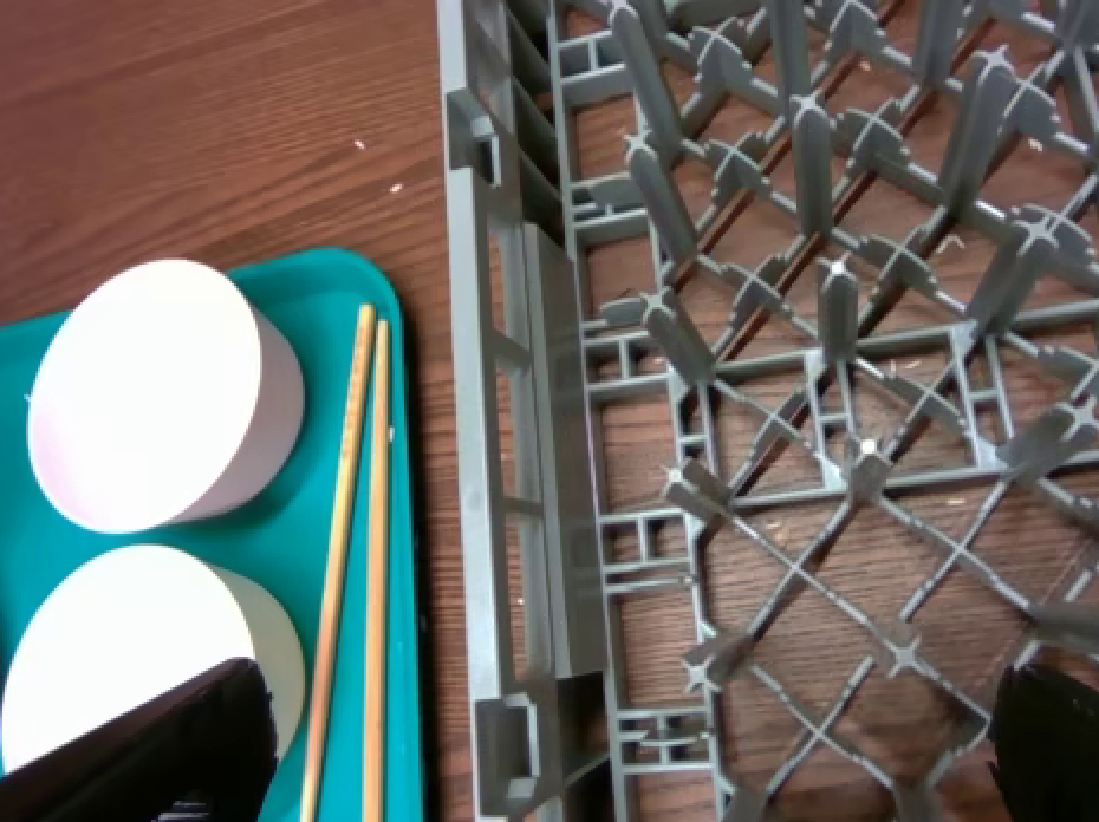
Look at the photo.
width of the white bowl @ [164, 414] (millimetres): 118
